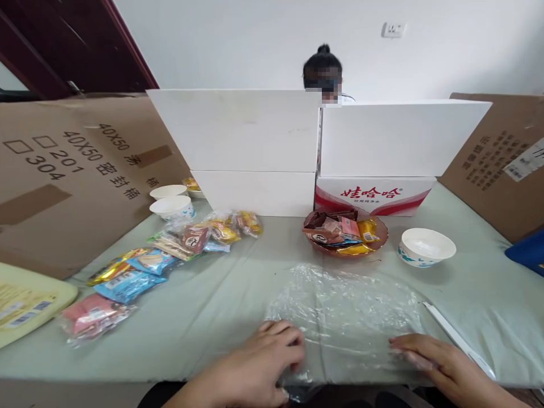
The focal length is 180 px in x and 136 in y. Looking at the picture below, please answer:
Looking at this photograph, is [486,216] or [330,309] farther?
[486,216]

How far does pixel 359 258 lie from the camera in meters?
0.426

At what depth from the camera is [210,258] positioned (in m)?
0.508

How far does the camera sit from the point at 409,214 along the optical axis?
0.532 metres

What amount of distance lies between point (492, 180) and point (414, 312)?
0.600m

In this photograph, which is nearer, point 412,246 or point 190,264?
point 412,246

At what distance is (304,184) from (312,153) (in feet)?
0.381

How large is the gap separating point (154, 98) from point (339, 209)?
0.550 m

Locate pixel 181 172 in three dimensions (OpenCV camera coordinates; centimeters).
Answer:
(-36.1, -17.2, 82.6)

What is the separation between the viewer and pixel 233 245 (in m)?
0.534

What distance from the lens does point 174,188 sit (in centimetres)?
74.4

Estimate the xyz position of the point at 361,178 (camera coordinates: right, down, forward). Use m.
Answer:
(0.257, -0.096, 0.472)

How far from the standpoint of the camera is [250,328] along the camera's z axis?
14.03 inches

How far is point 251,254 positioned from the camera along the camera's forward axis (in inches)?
19.64

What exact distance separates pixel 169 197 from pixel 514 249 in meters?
1.059

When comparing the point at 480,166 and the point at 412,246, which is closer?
the point at 412,246

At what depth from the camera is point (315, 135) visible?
391mm

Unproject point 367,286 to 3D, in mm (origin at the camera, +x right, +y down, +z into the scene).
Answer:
(217, 247, 363)

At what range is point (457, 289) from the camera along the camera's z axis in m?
0.318

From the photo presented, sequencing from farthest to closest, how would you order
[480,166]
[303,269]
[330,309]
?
[480,166]
[303,269]
[330,309]

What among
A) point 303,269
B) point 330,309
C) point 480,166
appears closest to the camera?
point 330,309

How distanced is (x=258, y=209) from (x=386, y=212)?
1.412ft

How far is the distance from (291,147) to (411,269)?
19.30 inches
